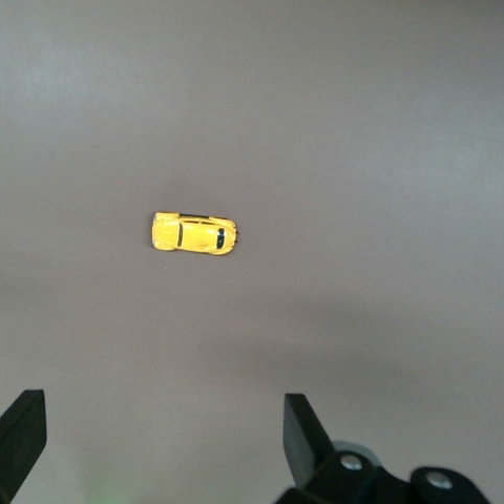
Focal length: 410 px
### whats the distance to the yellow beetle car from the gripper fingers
The distance from the fingertips to the yellow beetle car is 34.3 centimeters.

